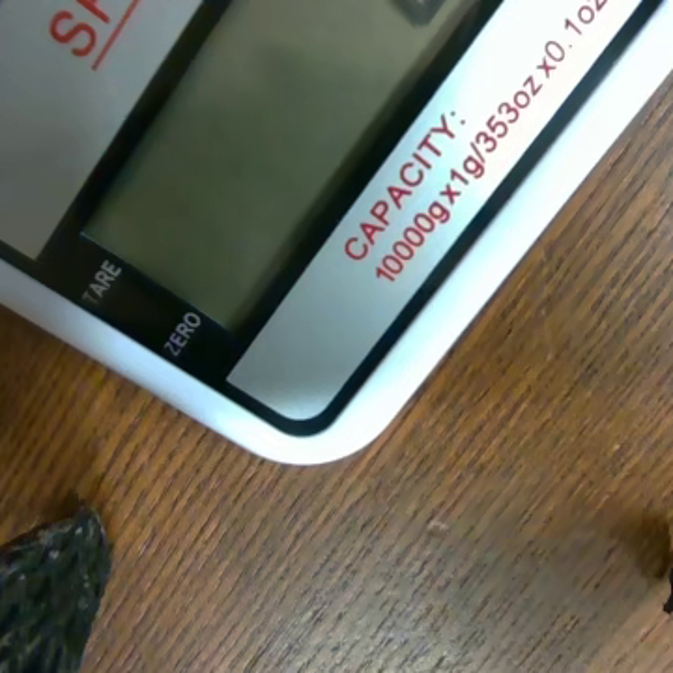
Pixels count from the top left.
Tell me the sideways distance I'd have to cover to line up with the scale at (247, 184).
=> left: 0.6 inches
